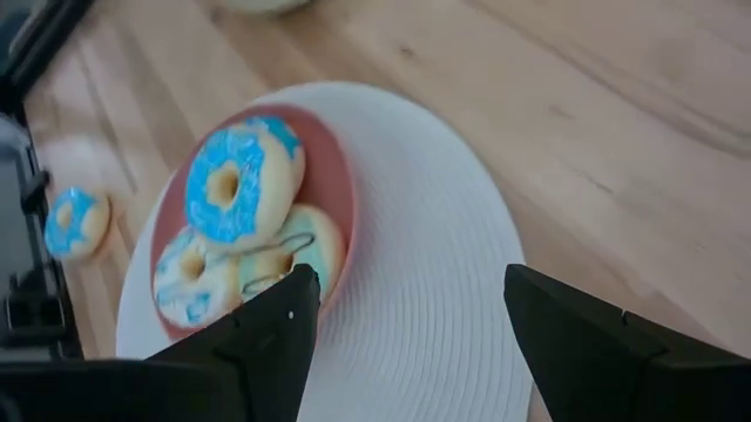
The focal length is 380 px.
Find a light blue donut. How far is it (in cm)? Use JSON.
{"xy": [61, 236], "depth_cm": 39.6}
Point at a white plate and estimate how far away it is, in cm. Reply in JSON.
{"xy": [418, 361], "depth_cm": 22.8}
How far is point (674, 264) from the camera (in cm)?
18.6
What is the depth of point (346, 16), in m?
0.33
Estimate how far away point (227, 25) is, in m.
0.40
